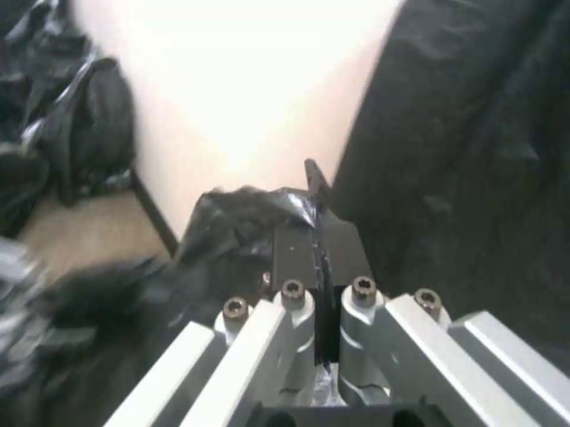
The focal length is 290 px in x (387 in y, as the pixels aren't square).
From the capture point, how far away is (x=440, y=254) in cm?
33.2

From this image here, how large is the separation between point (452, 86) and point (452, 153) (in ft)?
0.165

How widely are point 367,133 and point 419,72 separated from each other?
6.4 cm

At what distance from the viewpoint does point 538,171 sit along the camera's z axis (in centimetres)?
25.7

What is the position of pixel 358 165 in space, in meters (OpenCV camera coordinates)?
(0.079, -0.039, 0.314)

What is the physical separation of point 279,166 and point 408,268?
0.789 ft

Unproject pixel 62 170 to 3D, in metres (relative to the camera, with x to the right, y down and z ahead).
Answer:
(-0.568, -0.082, 0.720)

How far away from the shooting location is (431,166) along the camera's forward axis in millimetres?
297

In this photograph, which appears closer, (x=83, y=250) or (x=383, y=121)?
(x=383, y=121)

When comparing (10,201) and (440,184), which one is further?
(10,201)

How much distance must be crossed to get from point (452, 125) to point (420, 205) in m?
0.072

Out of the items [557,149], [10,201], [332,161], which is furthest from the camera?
[10,201]

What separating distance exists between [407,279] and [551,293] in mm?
135

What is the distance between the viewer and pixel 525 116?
0.819 ft

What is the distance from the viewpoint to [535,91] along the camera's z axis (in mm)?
239

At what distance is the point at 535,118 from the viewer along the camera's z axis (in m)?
0.246

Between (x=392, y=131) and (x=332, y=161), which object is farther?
(x=332, y=161)

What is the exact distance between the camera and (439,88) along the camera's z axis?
0.879ft

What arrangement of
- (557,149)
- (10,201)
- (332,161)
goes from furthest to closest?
(10,201) → (332,161) → (557,149)

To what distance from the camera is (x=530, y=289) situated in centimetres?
28.5

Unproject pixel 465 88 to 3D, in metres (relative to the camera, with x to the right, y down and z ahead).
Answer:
(0.164, -0.086, 0.261)

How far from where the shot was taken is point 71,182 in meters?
0.756

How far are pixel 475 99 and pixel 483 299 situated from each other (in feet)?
0.545
